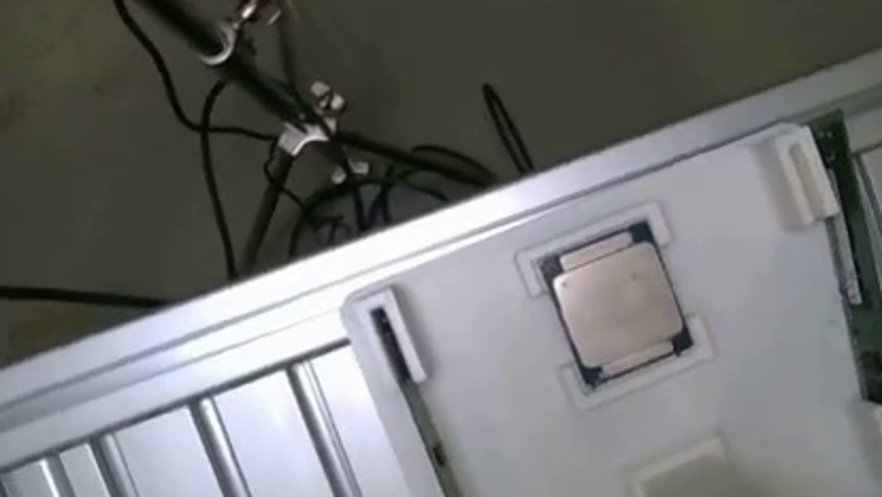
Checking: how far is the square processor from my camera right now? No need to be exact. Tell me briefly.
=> It's 32 centimeters away.
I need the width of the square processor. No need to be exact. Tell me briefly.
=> 4 centimeters wide.
